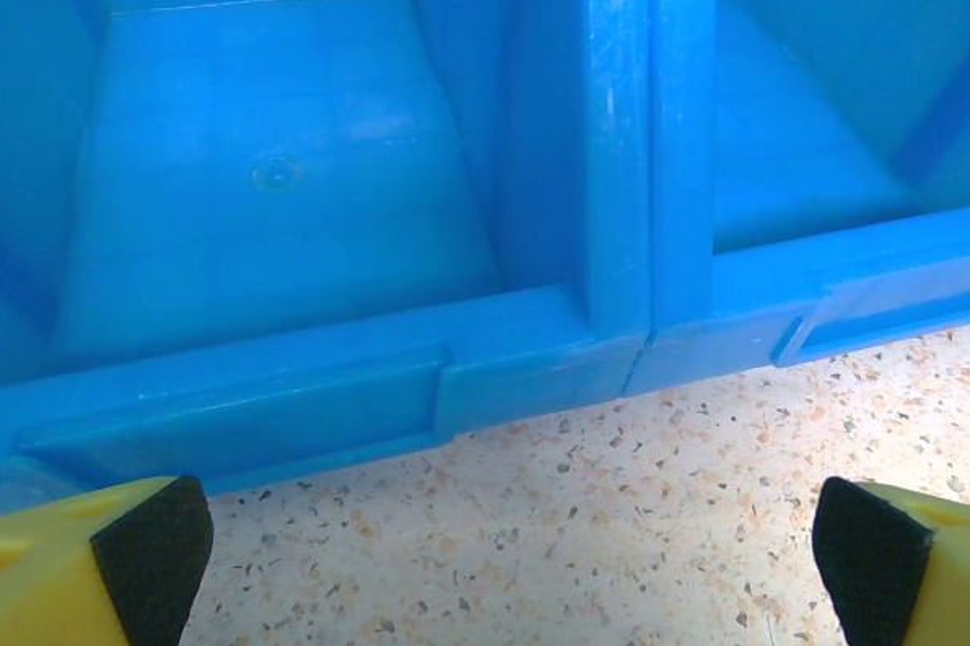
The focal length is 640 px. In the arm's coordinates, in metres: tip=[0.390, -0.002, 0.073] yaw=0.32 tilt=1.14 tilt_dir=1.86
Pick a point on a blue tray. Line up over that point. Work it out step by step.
Blue tray: pixel (367, 176)
Where the gripper would land: (492, 606)
Error right in the image ≈ -0.046 m
Error up in the image ≈ 0.132 m
Image right, in the arm's axes = (cos(yaw), sin(yaw)) = (cos(0.32), sin(0.32)) = (0.949, 0.315)
Image up, in the arm's axes = (-sin(yaw), cos(yaw)) = (-0.315, 0.949)
Move = error right × image right + error up × image up = -0.046 × (0.949, 0.315) + 0.132 × (-0.315, 0.949) = (-0.085, 0.111) m
New position = tip + move = (0.390, -0.002) + (-0.085, 0.111) = (0.305, 0.109) m
Length of the move = √((-0.085)² + 0.111²) = 0.140 m
Lined up to begin with (within 0.02 m)? 0.140 ≥ 0.02, so no
